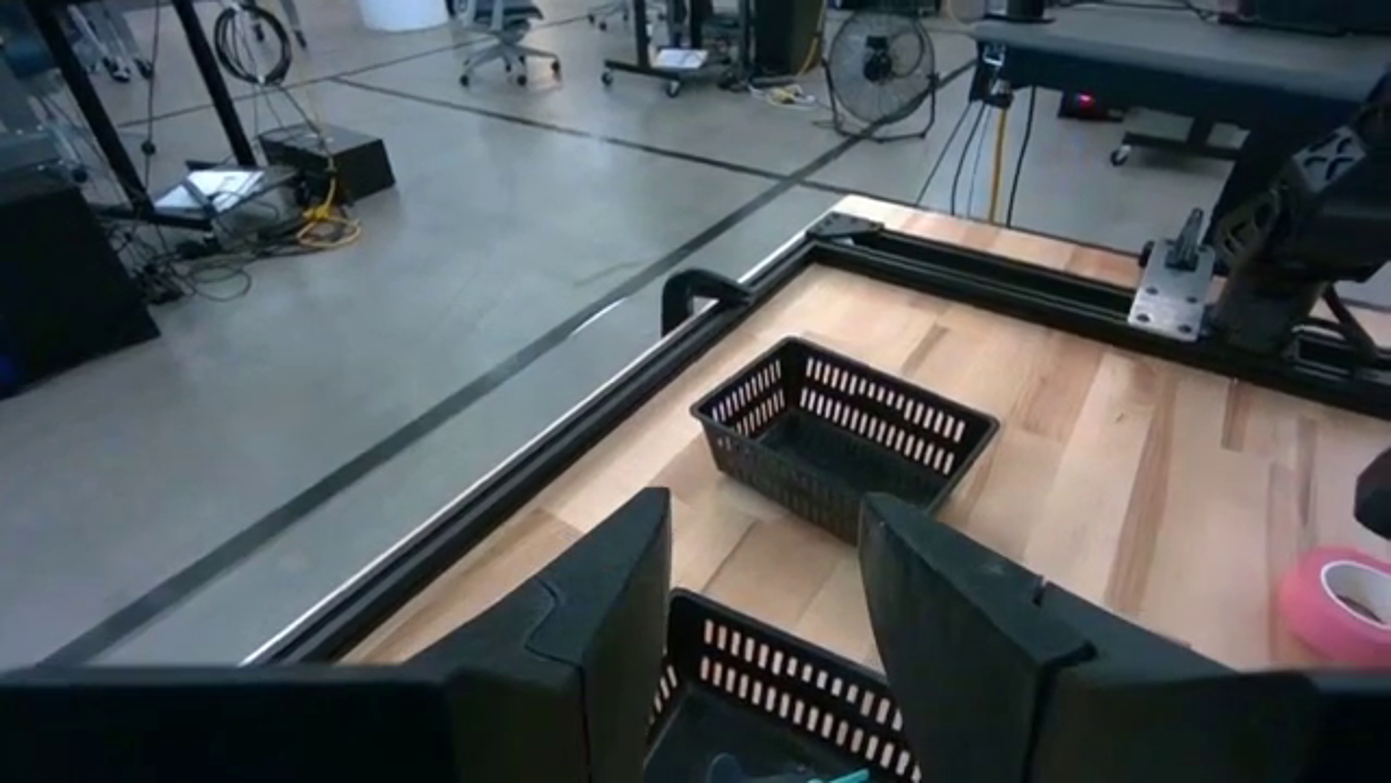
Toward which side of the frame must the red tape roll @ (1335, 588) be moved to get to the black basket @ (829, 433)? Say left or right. left
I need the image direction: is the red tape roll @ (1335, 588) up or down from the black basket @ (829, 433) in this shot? down
